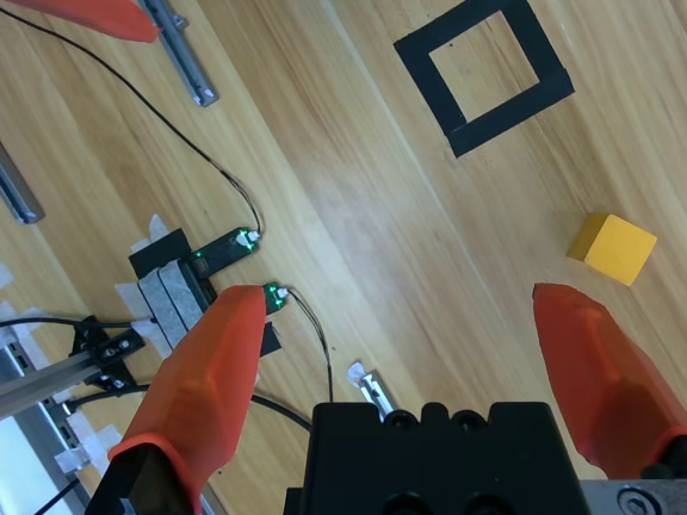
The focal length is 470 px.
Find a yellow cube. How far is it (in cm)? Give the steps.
Pixel: (611, 246)
Opposite edges: (581, 230), (644, 262)
Apparent size = sqrt((644 - 581)^2 + (262 - 230)^2) = 71 px
True size ≈ 5.0 cm
Depth = focal length * true size / apparent size = 470 * 5.0 / 71 = 33.1 cm
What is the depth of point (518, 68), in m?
0.357
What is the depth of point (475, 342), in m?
0.387
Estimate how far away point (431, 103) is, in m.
0.366
